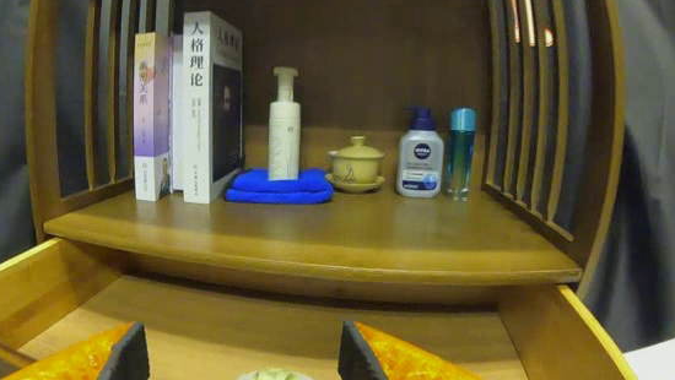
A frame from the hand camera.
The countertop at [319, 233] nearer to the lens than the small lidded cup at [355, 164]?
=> Yep.
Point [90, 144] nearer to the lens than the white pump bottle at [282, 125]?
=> Yep.
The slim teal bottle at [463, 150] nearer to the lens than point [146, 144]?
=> Nope.
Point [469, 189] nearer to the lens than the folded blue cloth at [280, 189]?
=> Nope.
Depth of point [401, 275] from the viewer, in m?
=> Looking through the camera, point [401, 275] is about 0.311 meters away.
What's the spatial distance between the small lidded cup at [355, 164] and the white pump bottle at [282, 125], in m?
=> Taking depth into account, the small lidded cup at [355, 164] and the white pump bottle at [282, 125] are 0.116 meters apart.
